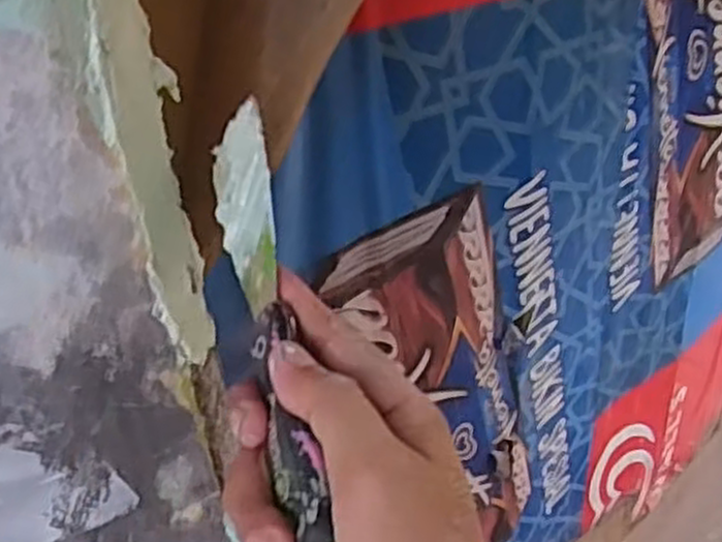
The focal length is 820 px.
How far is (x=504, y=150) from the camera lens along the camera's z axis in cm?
85.7

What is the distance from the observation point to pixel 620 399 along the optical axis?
1.287 m

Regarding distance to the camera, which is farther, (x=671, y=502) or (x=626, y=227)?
(x=671, y=502)

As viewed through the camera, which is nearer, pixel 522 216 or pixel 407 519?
pixel 407 519

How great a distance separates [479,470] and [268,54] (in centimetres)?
71.0

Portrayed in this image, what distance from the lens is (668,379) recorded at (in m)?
1.377

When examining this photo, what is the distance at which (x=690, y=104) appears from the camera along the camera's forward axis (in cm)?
107.5

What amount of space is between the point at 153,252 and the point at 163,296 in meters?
0.021

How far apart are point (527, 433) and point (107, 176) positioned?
0.884 m

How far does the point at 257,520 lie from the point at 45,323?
5.27 inches

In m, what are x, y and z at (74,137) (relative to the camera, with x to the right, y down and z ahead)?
(-0.104, -0.049, 0.315)

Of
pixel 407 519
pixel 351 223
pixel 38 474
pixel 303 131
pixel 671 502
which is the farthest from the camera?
pixel 671 502

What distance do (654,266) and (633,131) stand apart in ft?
0.853

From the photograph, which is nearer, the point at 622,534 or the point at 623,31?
the point at 623,31

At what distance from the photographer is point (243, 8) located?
542mm

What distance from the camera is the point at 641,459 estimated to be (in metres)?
1.449

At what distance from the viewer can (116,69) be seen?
0.317 meters

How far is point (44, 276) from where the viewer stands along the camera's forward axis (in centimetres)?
33.2

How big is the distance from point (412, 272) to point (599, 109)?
0.314m

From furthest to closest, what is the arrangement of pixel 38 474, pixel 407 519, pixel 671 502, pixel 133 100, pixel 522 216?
pixel 671 502 > pixel 522 216 > pixel 38 474 > pixel 133 100 > pixel 407 519

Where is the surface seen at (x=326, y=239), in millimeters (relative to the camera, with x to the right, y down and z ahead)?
(-30, -28, 752)

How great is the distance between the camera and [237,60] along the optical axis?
21.53 inches

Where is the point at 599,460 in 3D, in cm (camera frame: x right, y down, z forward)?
(40.5, 32.1, 134.4)
